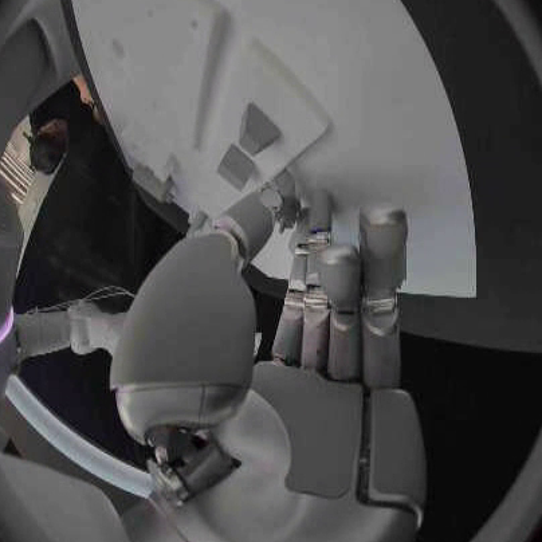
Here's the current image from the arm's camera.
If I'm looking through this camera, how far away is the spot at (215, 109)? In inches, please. approximately 4.0 in
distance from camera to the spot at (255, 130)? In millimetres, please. approximately 77 mm
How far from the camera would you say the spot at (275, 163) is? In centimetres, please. approximately 10.8 cm
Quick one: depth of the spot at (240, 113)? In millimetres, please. approximately 87 mm
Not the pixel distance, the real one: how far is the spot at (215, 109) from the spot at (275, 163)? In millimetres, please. approximately 53 mm
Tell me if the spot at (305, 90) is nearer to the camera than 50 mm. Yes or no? no
